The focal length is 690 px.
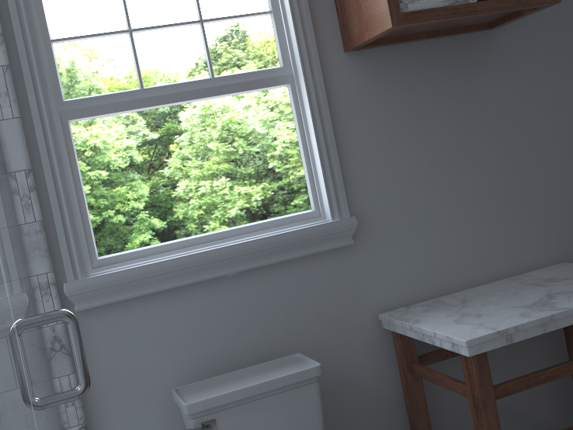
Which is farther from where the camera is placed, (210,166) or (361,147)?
(210,166)

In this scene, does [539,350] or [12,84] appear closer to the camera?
[12,84]

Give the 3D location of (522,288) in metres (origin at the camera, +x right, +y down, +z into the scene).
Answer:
(0.83, 0.26, 2.48)

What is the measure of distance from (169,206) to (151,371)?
1234cm

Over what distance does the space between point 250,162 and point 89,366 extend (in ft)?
41.4

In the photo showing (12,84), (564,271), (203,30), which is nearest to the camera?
(12,84)

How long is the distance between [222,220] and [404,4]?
12.5 metres

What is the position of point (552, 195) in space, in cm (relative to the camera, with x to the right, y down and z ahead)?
(105, -8, 277)

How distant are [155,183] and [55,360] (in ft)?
42.0

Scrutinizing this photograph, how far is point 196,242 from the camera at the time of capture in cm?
233

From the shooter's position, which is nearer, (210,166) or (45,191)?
(45,191)

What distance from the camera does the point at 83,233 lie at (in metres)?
2.19

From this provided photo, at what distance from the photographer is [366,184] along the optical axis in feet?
8.21

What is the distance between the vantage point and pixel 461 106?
263 cm

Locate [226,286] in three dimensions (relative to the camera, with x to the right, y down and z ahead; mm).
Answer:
(-204, 243, 2328)

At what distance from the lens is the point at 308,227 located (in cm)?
238

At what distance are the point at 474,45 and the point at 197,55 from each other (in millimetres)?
12941

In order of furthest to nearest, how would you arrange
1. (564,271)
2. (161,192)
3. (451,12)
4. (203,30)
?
(161,192)
(564,271)
(203,30)
(451,12)

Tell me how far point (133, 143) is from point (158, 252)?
12617 mm

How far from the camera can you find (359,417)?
8.18ft

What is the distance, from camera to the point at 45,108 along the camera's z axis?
6.90 ft

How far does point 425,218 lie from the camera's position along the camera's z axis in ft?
8.47

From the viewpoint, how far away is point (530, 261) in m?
2.74
